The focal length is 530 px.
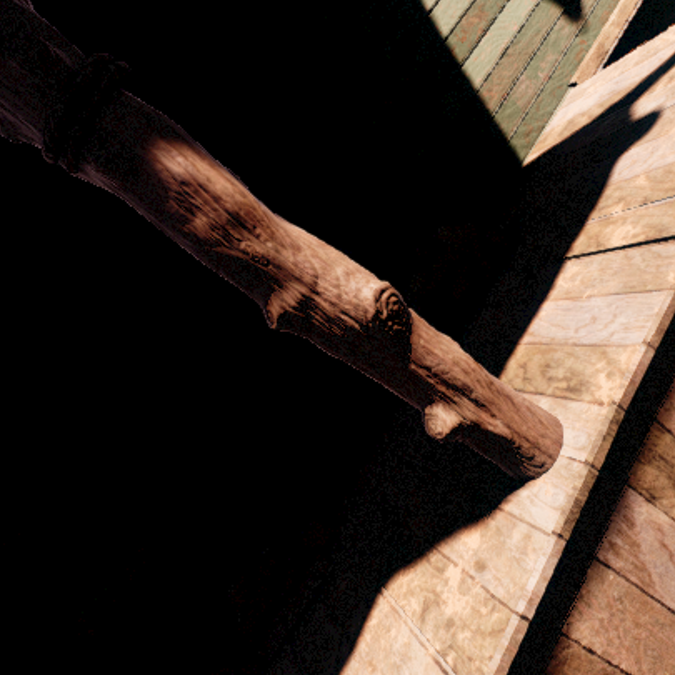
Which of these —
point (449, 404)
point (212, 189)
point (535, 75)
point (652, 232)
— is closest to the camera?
point (212, 189)

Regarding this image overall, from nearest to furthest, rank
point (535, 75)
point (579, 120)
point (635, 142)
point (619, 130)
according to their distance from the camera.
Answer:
point (635, 142)
point (619, 130)
point (579, 120)
point (535, 75)

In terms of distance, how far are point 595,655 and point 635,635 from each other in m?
0.18

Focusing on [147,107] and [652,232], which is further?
[652,232]

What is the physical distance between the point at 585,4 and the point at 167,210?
444cm

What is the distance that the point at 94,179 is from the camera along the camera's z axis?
1.57 m

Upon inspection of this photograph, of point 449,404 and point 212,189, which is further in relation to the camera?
point 449,404

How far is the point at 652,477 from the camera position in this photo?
1910mm

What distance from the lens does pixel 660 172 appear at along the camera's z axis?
2.29 meters

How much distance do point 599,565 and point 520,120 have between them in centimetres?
330

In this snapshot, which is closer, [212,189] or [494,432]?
[212,189]

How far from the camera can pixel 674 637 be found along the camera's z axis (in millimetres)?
1931

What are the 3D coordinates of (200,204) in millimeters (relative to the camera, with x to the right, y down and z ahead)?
(-376, -379, 1505)

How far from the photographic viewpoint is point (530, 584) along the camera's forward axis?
1.67 m

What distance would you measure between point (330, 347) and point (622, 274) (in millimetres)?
1332

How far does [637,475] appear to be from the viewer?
6.20 ft

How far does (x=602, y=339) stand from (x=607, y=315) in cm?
12

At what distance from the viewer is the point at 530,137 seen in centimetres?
396

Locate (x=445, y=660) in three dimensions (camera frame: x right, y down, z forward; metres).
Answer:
(0.36, 1.03, 1.80)

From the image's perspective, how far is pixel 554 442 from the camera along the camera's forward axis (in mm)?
1856

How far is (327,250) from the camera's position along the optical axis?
1.66m

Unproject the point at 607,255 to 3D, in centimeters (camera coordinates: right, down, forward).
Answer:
(124, -38, 230)

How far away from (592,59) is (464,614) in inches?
167
